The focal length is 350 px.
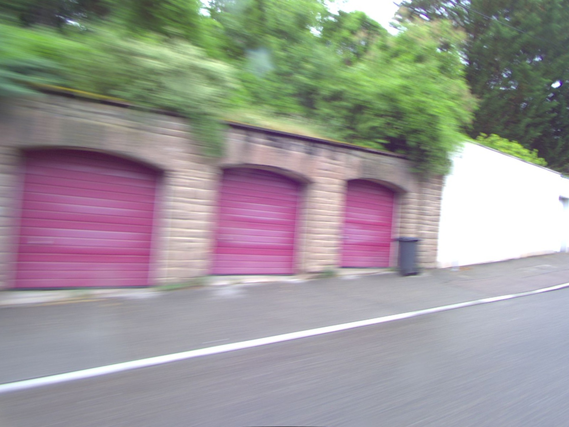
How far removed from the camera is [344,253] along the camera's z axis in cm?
887

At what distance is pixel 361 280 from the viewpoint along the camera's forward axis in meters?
7.41

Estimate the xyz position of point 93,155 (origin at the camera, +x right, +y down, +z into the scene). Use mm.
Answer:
(-3269, -952, 6034)

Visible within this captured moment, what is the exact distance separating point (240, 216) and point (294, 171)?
1.52 metres

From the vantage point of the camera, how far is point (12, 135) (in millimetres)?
5107

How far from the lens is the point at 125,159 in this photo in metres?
6.26

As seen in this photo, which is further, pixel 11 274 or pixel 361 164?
pixel 361 164

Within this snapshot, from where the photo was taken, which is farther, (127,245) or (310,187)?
(310,187)

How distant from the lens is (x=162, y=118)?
20.3 ft

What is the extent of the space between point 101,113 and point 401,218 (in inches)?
289

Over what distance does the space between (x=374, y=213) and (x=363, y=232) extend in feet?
2.00

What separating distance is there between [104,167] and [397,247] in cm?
664

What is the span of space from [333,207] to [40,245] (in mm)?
5677

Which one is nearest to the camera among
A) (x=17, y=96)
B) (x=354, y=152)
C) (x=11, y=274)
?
(x=17, y=96)

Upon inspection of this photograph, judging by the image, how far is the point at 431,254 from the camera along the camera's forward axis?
967 centimetres

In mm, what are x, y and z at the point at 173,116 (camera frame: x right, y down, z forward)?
(-1984, -1650, 6264)

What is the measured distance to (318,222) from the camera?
7855mm

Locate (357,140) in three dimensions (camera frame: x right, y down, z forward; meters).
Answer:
(1.79, -1.71, 8.58)

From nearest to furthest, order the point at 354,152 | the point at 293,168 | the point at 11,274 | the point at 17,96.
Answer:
the point at 17,96, the point at 11,274, the point at 293,168, the point at 354,152

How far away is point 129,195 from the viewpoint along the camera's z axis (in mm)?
6315

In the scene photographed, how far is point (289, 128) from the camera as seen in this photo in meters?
7.37

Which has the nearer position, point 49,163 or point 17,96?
point 17,96

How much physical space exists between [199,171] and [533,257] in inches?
450
